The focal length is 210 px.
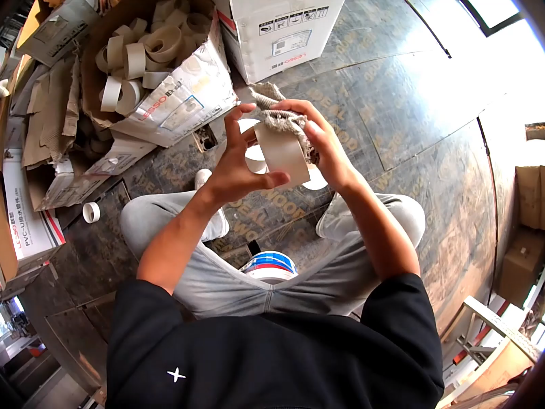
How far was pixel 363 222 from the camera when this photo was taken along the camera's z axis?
310 mm

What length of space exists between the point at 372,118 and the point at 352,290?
0.706 m

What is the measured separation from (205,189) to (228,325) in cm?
22.1

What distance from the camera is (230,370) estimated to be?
184 mm

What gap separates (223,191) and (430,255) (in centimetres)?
110.3

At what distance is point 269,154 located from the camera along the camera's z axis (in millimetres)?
259

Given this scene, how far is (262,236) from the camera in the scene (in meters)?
0.838

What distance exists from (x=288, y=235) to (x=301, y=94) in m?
0.572

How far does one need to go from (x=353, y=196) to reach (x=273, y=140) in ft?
0.459

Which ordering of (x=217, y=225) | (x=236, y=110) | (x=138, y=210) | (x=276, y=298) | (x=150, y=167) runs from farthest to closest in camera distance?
(x=150, y=167), (x=217, y=225), (x=276, y=298), (x=138, y=210), (x=236, y=110)

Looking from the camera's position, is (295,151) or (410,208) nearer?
(295,151)

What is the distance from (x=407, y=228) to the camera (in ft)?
1.117

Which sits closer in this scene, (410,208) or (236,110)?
(236,110)

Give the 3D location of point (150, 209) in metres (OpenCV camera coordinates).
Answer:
(-0.235, 0.011, 0.354)

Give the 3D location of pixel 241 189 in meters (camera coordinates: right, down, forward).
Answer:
(-0.041, -0.020, 0.271)

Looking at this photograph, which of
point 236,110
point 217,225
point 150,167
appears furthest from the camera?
point 150,167

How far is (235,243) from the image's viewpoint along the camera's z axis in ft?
2.765

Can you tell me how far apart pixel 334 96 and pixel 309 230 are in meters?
0.569

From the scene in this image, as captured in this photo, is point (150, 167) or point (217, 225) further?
point (150, 167)

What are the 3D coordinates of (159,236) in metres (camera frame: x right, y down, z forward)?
(-0.185, 0.053, 0.306)

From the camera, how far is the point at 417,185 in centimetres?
81.3

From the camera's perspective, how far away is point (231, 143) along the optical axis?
289 millimetres

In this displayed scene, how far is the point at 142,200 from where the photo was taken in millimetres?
364
